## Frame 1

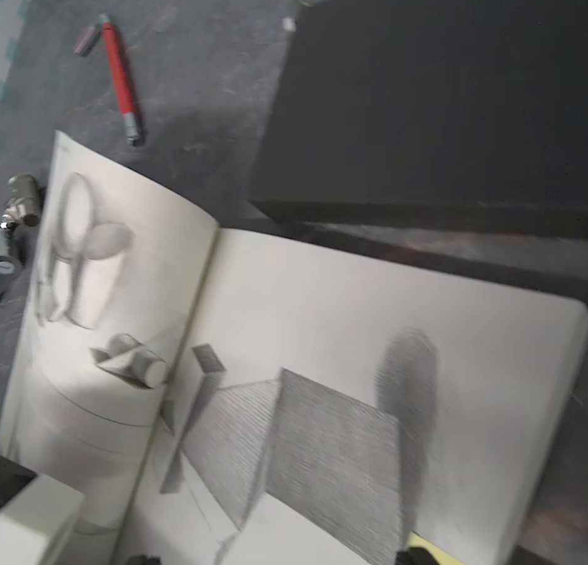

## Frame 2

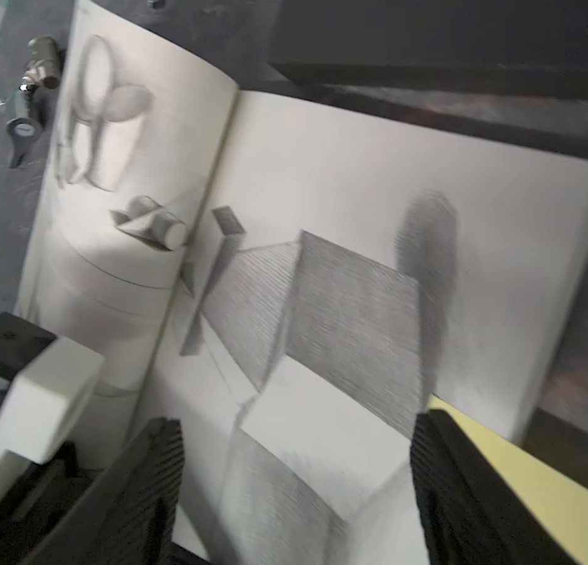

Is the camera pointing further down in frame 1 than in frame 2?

No

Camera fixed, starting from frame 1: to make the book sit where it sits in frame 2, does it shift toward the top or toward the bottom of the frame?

Toward the top

